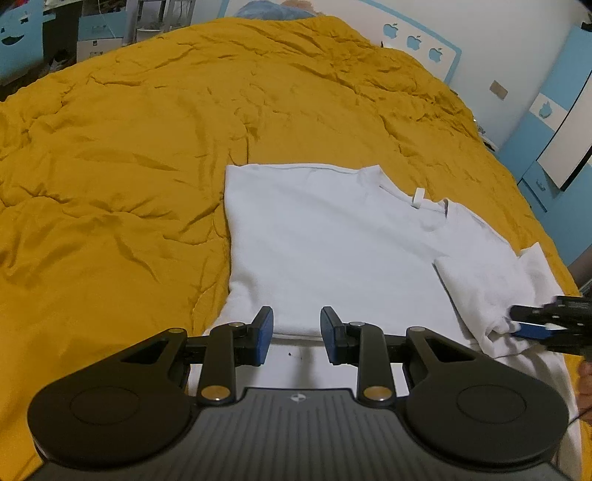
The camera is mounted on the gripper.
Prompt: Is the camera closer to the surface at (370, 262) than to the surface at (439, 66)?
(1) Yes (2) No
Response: 1

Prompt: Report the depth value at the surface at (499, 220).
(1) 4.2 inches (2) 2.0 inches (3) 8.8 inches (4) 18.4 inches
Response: 4

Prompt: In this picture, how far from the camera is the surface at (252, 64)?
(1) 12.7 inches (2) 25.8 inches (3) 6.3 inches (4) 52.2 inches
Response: 2

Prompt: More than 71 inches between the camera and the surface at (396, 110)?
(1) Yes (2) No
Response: 2

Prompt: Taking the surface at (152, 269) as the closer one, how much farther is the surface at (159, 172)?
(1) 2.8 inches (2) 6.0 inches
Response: 1

